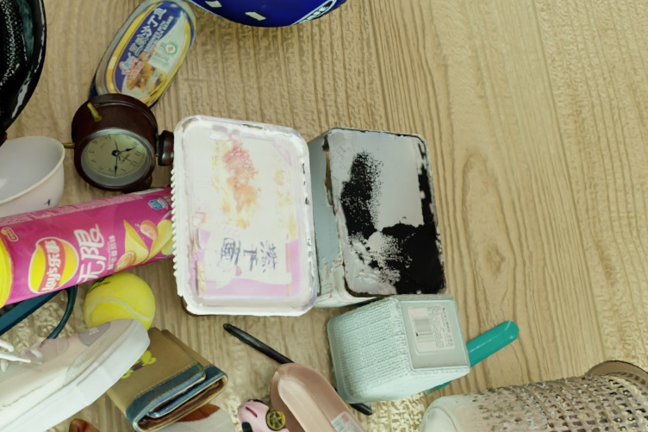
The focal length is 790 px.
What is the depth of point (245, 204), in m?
0.681
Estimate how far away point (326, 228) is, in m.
0.746
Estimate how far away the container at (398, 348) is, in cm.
77.4
